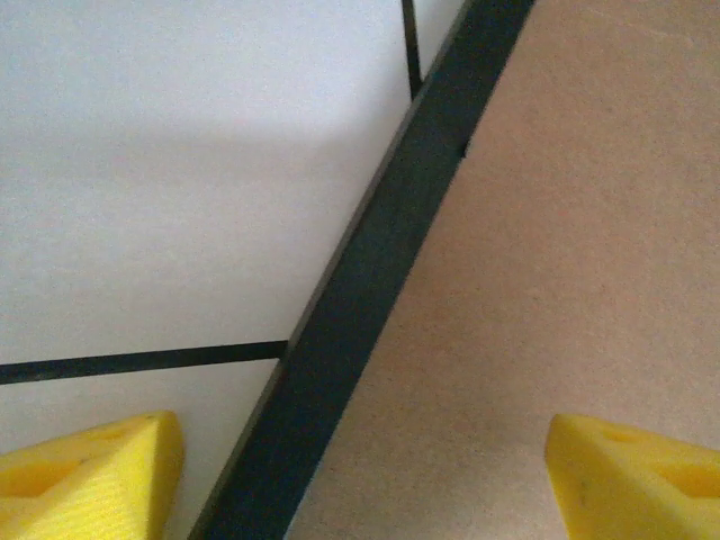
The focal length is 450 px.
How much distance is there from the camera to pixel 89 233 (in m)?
0.10

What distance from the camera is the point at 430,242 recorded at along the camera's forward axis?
0.381 feet

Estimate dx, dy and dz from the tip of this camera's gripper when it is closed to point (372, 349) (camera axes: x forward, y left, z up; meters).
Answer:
(0.009, -0.002, 0.017)

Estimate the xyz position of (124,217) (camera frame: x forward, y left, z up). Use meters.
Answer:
(0.098, 0.052, 0.012)

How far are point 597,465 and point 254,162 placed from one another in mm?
94

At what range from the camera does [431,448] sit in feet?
0.36

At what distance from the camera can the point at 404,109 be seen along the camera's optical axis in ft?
0.39

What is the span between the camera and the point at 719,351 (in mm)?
139

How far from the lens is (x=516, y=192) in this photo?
125 millimetres

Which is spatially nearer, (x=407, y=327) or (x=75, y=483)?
(x=75, y=483)

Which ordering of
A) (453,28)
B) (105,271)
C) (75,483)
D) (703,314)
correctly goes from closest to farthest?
(75,483), (105,271), (453,28), (703,314)

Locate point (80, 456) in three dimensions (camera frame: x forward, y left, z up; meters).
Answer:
(0.071, 0.045, -0.030)

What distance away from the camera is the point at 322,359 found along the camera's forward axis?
99 mm

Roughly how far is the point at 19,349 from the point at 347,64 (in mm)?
100

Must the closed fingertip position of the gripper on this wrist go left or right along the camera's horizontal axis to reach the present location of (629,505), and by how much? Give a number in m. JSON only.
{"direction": "right", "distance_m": 0.040}

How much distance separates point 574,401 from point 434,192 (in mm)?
70

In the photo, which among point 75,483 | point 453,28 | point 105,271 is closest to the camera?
point 75,483

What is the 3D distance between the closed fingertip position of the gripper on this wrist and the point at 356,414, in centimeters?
1.3

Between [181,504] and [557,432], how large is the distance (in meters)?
0.08

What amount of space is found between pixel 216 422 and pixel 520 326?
0.266 ft

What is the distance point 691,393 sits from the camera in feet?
0.44

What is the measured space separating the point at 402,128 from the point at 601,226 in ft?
0.23

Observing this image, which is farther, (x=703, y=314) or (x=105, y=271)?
(x=703, y=314)

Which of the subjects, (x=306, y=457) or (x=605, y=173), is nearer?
(x=306, y=457)

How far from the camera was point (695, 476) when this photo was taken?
0.07 meters

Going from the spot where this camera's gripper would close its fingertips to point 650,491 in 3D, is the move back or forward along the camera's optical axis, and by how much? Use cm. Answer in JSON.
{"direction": "back", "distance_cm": 3.1}

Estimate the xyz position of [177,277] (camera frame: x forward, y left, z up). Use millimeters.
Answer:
(100, 41, -1)
